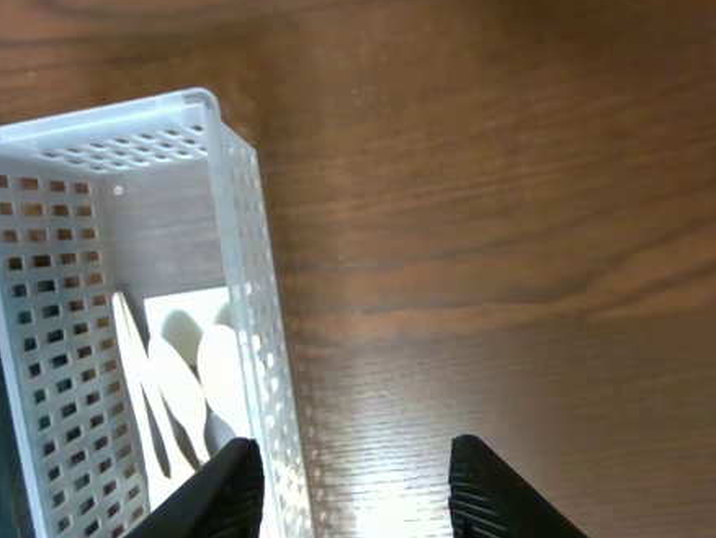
Compared with the jaws, the white container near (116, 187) is off to the left.
Moving straight along its axis, the tool tip reaches the level of the white container after 245 mm.
